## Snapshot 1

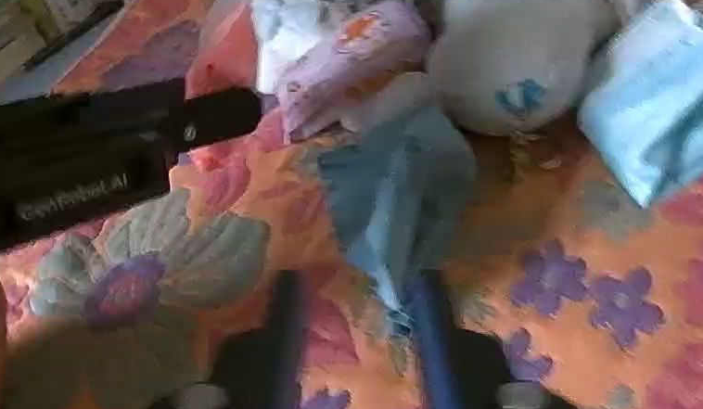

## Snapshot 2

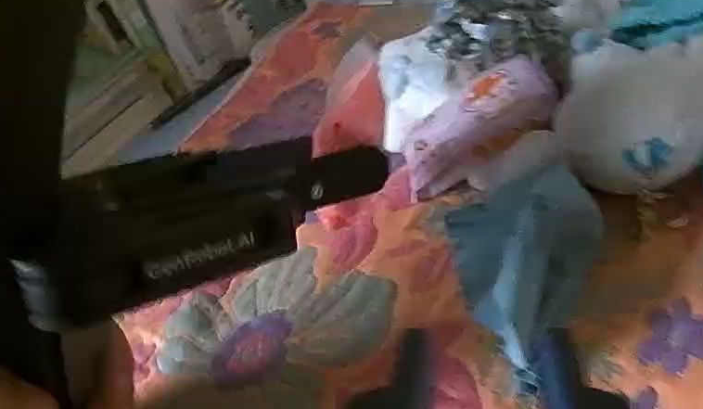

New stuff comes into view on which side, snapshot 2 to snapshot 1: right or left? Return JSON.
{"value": "right"}
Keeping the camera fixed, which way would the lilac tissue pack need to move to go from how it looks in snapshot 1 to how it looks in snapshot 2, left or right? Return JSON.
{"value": "right"}
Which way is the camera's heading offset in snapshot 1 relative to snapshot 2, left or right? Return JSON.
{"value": "right"}
